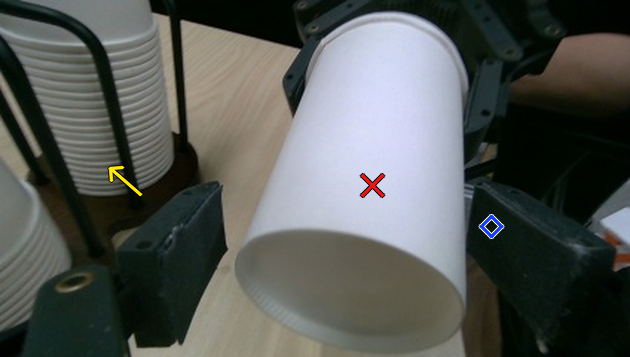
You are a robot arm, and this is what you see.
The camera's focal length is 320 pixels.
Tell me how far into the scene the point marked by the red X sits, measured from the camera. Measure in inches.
Approx. 2.7 inches.
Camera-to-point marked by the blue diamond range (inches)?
Approx. 3.3 inches.
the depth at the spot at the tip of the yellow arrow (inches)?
Approx. 7.7 inches.
